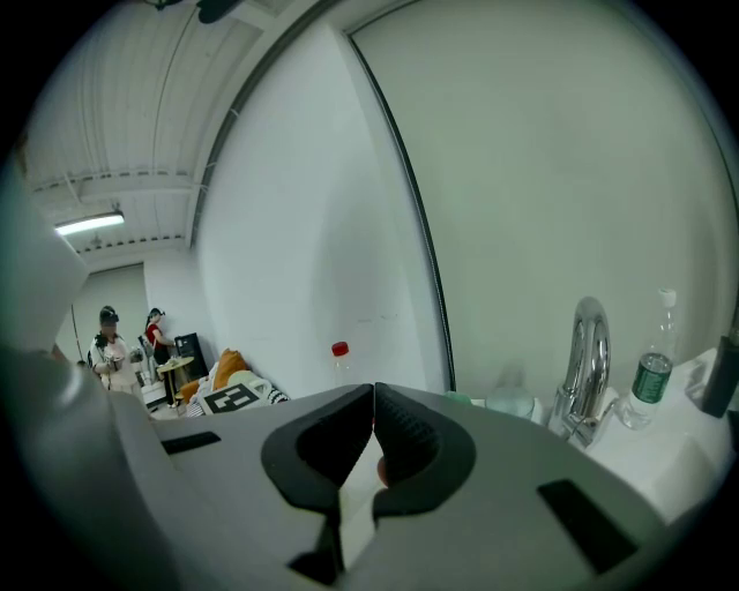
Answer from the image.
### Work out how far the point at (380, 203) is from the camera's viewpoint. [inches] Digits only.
14

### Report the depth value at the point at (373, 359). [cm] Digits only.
43

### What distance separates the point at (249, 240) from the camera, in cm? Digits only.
78

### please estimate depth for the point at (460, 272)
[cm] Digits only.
44

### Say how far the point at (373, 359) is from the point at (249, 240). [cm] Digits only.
85

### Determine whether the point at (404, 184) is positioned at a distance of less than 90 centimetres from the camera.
Yes.

